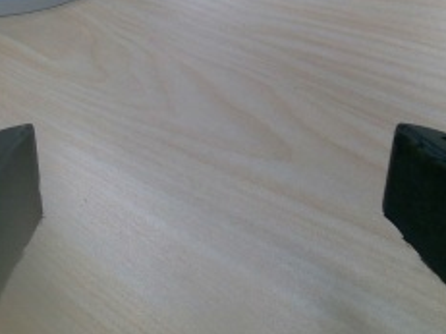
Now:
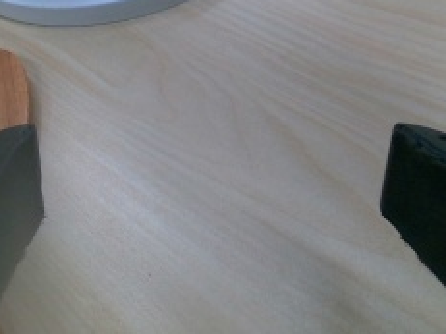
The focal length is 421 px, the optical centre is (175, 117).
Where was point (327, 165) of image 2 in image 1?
[231, 99]
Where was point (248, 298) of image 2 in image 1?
[165, 206]
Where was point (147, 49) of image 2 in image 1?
[80, 26]
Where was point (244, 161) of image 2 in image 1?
[162, 104]
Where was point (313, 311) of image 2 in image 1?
[218, 209]
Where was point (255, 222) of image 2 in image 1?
[172, 150]
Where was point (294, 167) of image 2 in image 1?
[204, 103]
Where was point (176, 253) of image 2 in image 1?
[106, 181]
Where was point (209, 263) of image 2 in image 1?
[134, 185]
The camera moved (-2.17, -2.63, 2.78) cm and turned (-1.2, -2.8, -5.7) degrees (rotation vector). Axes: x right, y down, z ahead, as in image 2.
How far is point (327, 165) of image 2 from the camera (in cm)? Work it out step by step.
Match in image 1: (231, 99)
Lens distortion: small
With the camera's turn undone = (231, 99) rotated by (1.2, 2.8, 5.7) degrees = (254, 97)
Disparity in x = 254 − 327 = -73 px
Pixels from centre = 254 − 175 = 79 px
Depth = (focal length × move right − pixels from centre × move ahead) ÷ disparity = (421 × (-2.17) − 79 × 2.78) ÷ (-73) = (-913.57 − 219.62) ÷ (-73) = -1133.19 ÷ (-73) = 15.5 cm
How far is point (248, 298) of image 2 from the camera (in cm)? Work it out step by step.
Match in image 1: (165, 206)
Lens distortion: small
With the camera's turn undone = (165, 206) rotated by (1.2, 2.8, 5.7) degrees = (177, 196)
Disparity in y = 196 − 298 = -102 px
Pixels from centre = 196 − 117 = 79 px
Depth = (focal length × move down − pixels from centre × move ahead) ÷ disparity = (421 × (-2.63) − 79 × 2.78) ÷ (-102) = (-1107.23 − 219.62) ÷ (-102) = -1326.85 ÷ (-102) = 13.0 cm
